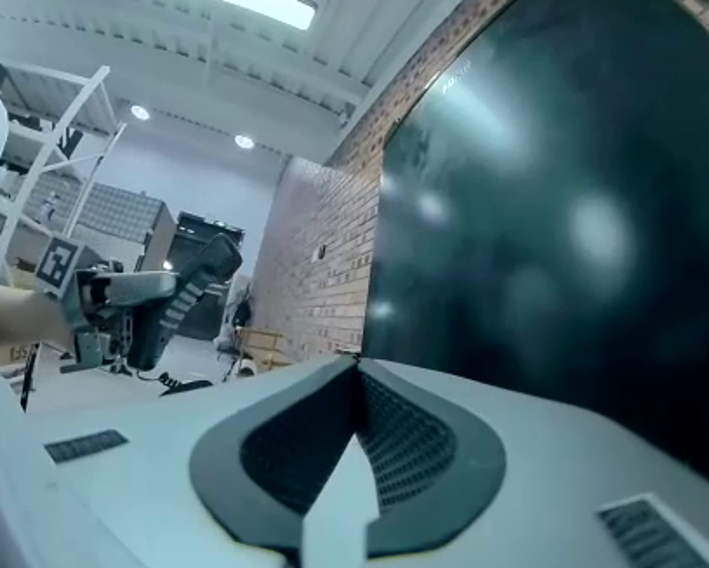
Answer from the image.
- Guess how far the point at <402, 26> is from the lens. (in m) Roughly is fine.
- 1.3 m
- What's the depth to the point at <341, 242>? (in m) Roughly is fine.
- 1.6 m
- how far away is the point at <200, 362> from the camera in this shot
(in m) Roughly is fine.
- 3.8 m
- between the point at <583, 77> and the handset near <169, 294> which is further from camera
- the handset near <169, 294>
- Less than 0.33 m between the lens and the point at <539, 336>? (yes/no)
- yes
